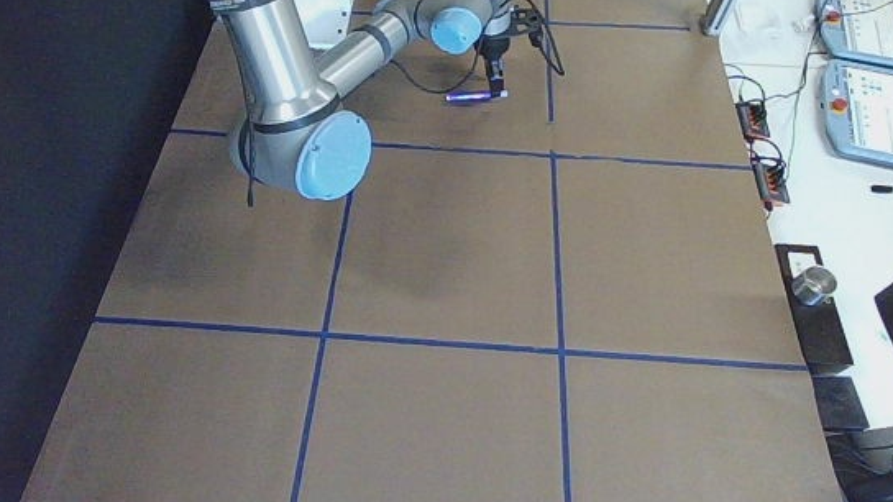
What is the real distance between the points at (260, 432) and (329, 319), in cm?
20.1
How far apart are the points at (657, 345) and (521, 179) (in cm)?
38.9
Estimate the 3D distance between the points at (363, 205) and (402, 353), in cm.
29.8
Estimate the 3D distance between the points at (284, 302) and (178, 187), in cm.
33.9
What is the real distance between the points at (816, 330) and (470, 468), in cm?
65.8
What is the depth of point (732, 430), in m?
0.937
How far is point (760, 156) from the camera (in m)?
1.334
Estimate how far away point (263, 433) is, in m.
0.933
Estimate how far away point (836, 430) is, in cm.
102.6
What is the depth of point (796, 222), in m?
1.267
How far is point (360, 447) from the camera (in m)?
0.924
